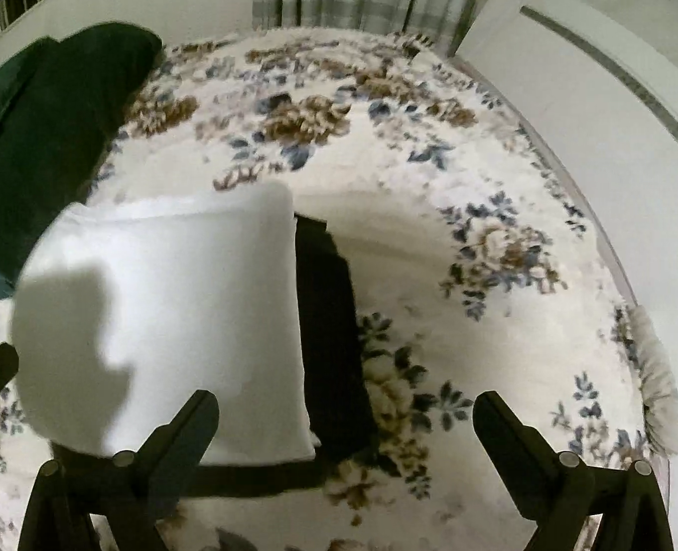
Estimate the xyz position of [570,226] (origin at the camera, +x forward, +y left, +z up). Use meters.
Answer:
(0.485, -0.467, 0.113)

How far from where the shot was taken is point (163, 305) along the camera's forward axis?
0.552ft

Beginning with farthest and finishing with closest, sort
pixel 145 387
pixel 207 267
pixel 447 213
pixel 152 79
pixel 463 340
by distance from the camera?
1. pixel 152 79
2. pixel 447 213
3. pixel 463 340
4. pixel 207 267
5. pixel 145 387

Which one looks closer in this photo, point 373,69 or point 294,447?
point 294,447

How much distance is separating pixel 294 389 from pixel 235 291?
6.8 cm

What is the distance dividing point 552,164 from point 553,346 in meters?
0.535

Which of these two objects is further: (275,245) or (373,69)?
(373,69)

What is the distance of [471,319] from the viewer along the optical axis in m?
0.376

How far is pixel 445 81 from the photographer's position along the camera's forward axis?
27.27 inches

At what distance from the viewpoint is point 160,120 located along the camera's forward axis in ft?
1.629

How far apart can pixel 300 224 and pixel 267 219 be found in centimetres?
7.0

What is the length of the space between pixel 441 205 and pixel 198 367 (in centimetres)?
41.8

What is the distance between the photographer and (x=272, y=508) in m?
0.245

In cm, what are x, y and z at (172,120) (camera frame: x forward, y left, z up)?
(49.6, 33.7, 32.3)

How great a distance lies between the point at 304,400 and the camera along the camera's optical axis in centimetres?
16.0

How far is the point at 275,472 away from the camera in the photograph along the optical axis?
0.600ft

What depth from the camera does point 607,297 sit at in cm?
42.9

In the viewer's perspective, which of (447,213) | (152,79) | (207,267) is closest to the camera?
(207,267)

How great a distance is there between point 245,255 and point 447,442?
30.0 centimetres

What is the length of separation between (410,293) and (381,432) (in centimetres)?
17.7

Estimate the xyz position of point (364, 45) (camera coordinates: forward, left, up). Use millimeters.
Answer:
(760, -74, 734)

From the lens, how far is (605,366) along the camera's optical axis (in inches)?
14.52

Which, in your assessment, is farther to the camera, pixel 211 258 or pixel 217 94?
pixel 217 94
